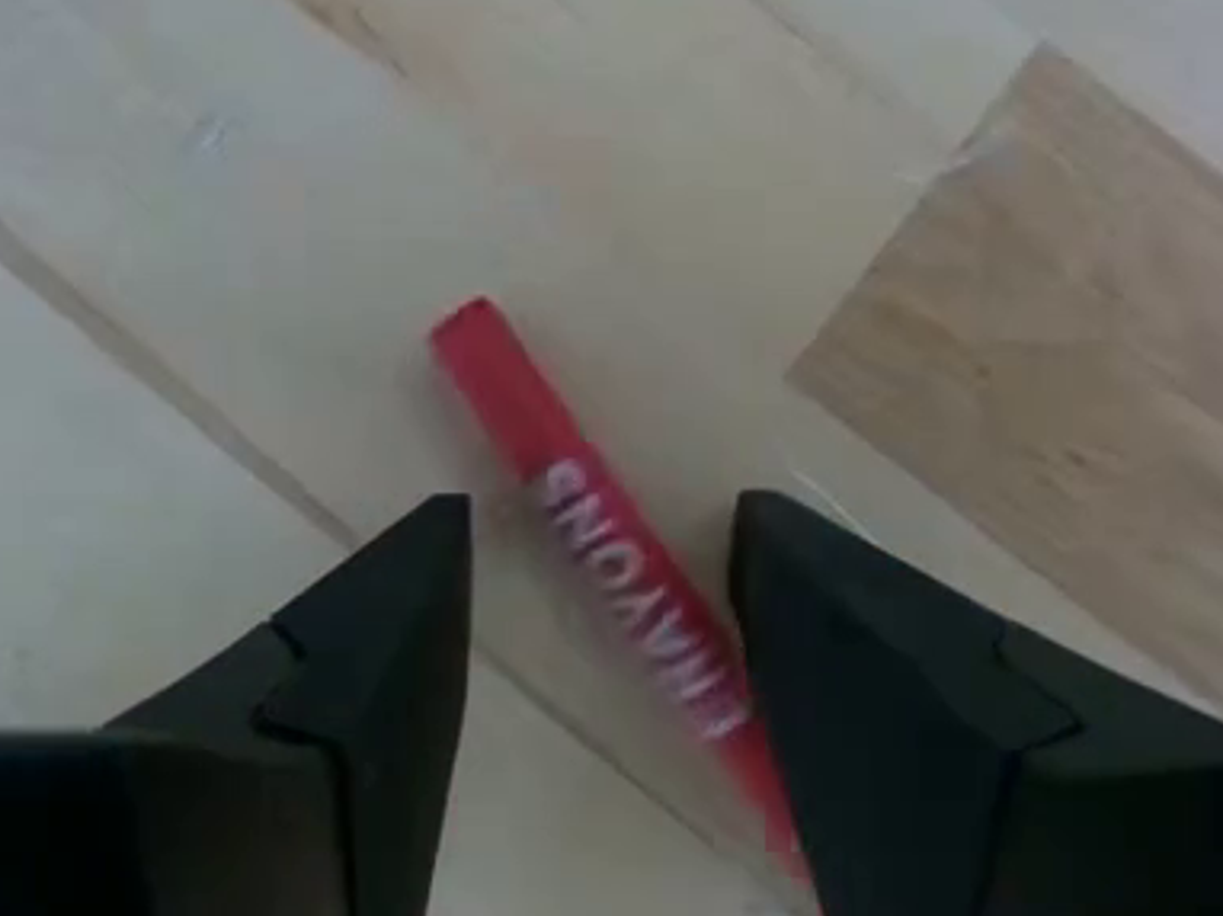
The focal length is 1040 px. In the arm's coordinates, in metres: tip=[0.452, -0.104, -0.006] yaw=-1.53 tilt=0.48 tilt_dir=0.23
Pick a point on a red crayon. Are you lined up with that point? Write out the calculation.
Red crayon: at (558, 462)
Going straight down, the gripper lands at: (611, 544)
Gap right in the image ≈ -0.006 m
Gap up in the image ≈ 0.008 m
Image right, in the arm's axes = (cos(yaw), sin(yaw)) = (cos(-1.53), sin(-1.53)) = (0.041, -0.999)
Image up, in the arm's axes = (-sin(yaw), cos(yaw)) = (0.999, 0.041)
Move = gap right * image right + gap up * image up = -0.006 * (0.041, -0.999) + 0.008 * (0.999, 0.041) = (0.008, 0.006) m
New position = tip + move = (0.452, -0.104) + (0.008, 0.006) = (0.460, -0.098) m
Length of the move = sqrt(0.008^2 + 0.006^2) = 0.010 m
Lined up (within 0.02 m)? 0.010 < 0.02, so yes
